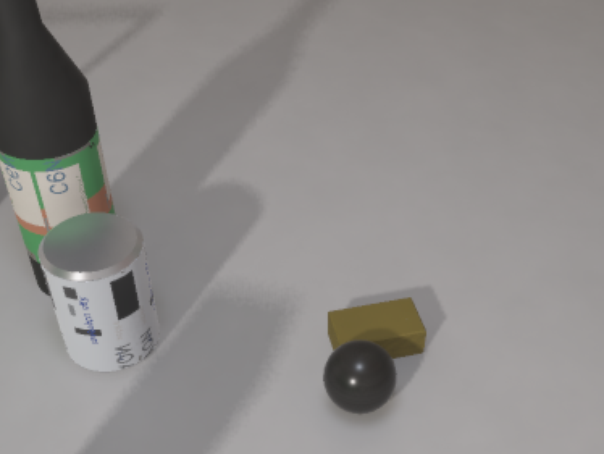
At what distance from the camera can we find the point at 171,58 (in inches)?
40.80

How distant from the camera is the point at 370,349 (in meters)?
0.610

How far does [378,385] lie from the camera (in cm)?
60.0

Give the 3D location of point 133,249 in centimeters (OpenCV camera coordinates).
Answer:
(-12.2, 1.7, 61.4)

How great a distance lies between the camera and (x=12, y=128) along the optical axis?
0.612m

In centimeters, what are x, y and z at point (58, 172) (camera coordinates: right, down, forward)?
(-18.1, -4.0, 63.9)

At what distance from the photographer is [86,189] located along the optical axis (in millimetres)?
663

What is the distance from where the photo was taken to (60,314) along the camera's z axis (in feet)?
2.076

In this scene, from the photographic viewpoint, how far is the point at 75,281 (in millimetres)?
597

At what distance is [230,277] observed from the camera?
2.456 feet

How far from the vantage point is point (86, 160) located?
65.0 cm
